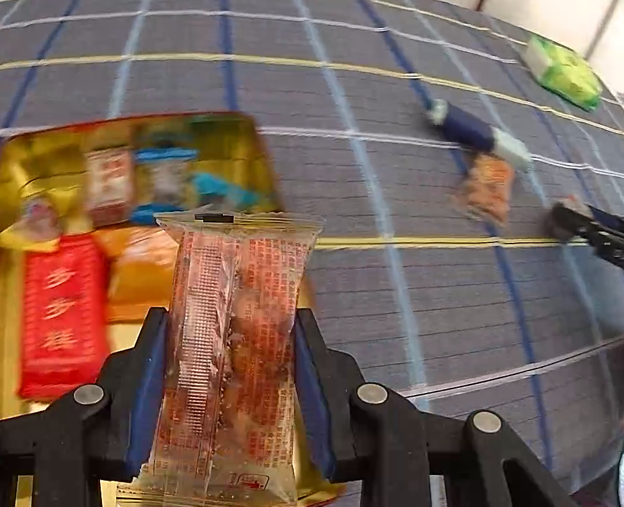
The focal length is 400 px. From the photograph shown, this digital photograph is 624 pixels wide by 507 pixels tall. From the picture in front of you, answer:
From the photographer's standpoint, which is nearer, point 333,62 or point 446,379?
point 446,379

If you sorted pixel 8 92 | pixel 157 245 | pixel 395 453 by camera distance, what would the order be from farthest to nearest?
pixel 8 92, pixel 157 245, pixel 395 453

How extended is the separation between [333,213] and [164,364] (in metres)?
0.205

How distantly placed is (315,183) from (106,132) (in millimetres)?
158

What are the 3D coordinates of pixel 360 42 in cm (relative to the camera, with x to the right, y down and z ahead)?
(7.0, -25.5, 43.7)

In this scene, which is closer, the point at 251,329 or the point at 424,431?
the point at 424,431

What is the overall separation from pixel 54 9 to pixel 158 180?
0.386 meters

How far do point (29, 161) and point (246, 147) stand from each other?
0.157 metres

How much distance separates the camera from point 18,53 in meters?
0.310

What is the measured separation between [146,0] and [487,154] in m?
0.452

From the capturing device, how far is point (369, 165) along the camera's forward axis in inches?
12.69

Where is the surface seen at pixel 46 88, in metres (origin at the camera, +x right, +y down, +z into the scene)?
(-0.249, -0.158, 0.290)

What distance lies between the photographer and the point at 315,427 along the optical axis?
0.081 m

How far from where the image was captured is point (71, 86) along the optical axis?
11.70 inches

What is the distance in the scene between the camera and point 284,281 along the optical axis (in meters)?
0.116

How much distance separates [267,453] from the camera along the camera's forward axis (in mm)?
103

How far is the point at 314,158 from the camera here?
0.312 metres

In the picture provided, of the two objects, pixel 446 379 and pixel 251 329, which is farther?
pixel 446 379

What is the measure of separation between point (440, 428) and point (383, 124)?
324mm

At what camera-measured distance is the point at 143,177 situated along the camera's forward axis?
24.2 cm

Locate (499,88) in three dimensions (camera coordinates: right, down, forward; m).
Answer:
(0.269, -0.214, 0.467)

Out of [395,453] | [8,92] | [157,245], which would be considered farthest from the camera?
[8,92]

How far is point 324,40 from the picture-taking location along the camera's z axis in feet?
1.377
